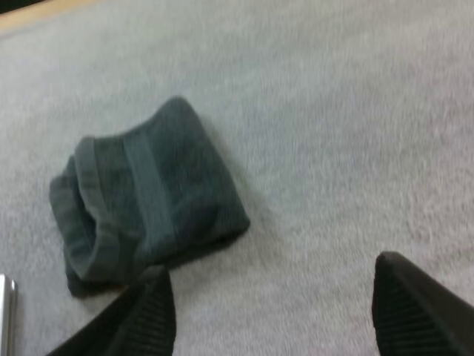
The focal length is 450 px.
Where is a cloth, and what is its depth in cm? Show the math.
Position in the image: (144, 196)
Endpoints: (60, 231), (222, 161)
Size in pixels = sqrt((222 - 60)^2 + (231 - 161)^2) = 176 px
Real size: about 13.6 cm
Depth = focal length * real size / size in pixels = 450 * 13.6 / 176 = 34.8 cm
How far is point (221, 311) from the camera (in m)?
0.315
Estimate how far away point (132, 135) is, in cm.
41.6
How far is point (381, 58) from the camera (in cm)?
45.0
